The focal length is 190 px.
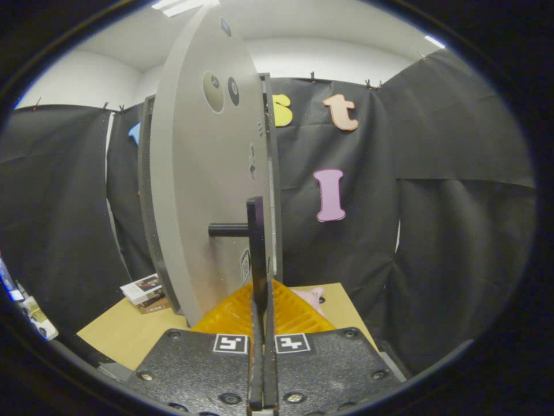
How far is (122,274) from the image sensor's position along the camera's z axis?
0.80 m

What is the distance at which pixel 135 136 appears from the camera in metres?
0.79

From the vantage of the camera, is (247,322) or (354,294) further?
(354,294)

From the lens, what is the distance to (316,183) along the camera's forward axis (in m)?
0.92

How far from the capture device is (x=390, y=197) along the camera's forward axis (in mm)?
890

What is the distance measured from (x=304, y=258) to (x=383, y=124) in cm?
99.9

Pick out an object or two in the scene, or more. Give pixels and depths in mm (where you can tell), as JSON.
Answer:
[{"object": "short dark peg", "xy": [228, 230]}, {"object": "tabletop", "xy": [129, 332]}, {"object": "shoe cabinet door", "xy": [199, 190]}, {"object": "door handle", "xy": [256, 242], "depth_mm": 108}]

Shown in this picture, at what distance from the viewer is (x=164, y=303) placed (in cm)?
60.3

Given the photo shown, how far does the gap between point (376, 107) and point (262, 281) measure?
121.9 cm

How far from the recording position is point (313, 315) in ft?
0.28

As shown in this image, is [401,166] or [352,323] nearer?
[352,323]

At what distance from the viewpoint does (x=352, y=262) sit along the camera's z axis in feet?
3.10

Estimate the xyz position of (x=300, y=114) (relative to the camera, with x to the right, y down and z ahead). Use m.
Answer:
(0.143, -0.579, 0.887)

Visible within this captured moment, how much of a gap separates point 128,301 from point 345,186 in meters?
1.31

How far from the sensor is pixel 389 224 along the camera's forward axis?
90.4 centimetres

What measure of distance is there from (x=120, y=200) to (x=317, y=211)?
3.749ft

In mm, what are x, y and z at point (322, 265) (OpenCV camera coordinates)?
(256, 360, 962)

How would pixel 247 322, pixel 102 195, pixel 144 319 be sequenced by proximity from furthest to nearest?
pixel 102 195
pixel 144 319
pixel 247 322
